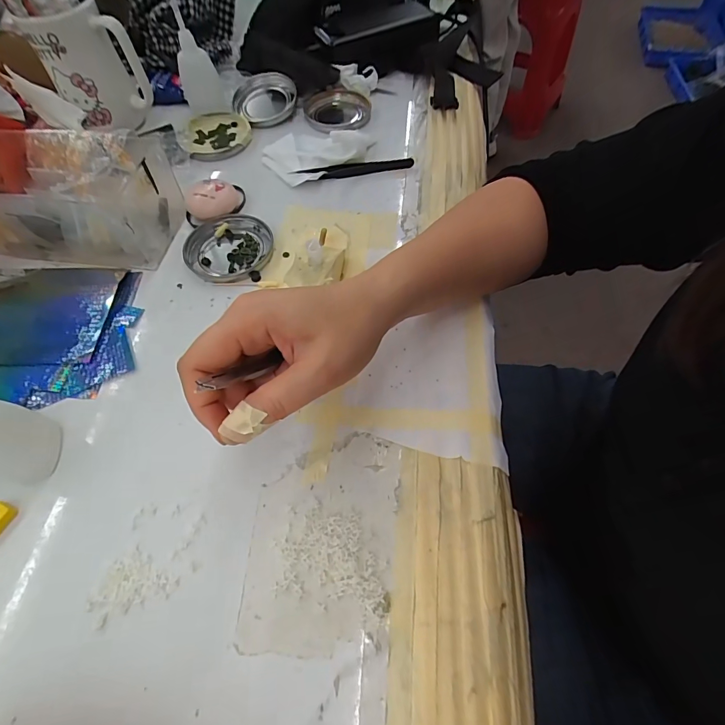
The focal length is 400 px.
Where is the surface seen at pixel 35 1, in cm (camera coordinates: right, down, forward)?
(-29.7, -32.8, 36.2)

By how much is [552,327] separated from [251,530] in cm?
116.2

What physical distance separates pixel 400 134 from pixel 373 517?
415 mm

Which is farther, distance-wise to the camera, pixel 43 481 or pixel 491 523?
pixel 43 481

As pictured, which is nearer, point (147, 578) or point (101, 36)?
point (147, 578)

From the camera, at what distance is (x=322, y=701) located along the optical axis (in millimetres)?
205

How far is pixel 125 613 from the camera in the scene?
8.89 inches

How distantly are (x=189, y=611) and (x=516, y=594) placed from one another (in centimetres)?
18.7

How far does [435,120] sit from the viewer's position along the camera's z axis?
46.0cm

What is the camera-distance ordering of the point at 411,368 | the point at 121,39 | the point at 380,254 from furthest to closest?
1. the point at 121,39
2. the point at 380,254
3. the point at 411,368

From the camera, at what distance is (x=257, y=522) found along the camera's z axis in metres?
0.25

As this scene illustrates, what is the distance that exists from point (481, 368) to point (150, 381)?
25.2 centimetres

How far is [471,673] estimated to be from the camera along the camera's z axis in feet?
0.67

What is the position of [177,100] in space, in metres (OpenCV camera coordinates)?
(-0.231, -0.327, 0.498)

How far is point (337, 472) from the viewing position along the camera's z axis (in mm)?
264

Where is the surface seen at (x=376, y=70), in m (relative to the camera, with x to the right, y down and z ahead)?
(0.018, -0.368, 0.502)

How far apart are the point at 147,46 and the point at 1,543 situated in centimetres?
59.1

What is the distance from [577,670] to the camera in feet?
1.11

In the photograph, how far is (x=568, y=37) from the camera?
5.283 feet

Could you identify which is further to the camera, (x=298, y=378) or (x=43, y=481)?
(x=43, y=481)

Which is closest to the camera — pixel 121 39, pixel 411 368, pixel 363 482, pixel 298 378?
pixel 298 378

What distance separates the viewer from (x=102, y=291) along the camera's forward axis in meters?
0.34

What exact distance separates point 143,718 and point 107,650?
4.0 centimetres
